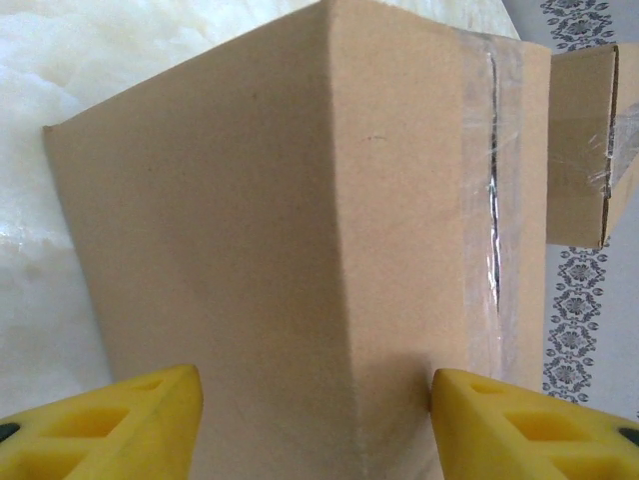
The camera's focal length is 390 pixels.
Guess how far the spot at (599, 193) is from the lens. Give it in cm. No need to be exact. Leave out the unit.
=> 26
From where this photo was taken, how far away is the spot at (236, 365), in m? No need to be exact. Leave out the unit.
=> 0.10
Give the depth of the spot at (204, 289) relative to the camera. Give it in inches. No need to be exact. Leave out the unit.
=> 4
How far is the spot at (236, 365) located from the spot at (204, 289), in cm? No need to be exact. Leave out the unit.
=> 2
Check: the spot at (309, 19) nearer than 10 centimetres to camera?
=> Yes
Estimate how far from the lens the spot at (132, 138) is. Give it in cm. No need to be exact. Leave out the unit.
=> 11
